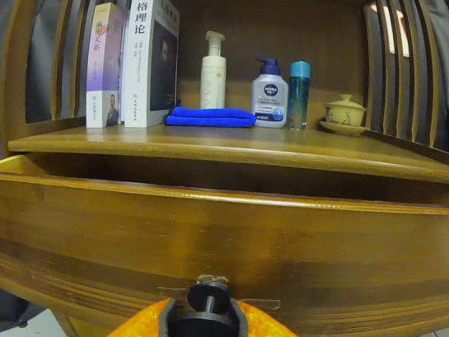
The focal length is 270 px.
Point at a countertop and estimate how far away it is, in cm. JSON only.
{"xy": [252, 146], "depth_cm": 24.2}
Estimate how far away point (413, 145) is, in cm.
30.6
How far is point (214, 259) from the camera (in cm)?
13.6
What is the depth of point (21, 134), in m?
0.273
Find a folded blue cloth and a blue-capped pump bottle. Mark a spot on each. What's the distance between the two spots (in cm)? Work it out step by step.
Folded blue cloth: pixel (209, 114), depth ≈ 38.6 cm
Blue-capped pump bottle: pixel (269, 95), depth ≈ 40.5 cm
Difference in the image plane ≈ 11.0 cm
Depth difference = 40.5 - 38.6 = 1.9 cm
Total distance = √(difference in the image plane² + depth difference²) = √(11.0² + 1.9²) = 11.2 cm
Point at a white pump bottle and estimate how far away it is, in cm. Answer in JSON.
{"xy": [213, 72], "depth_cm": 41.2}
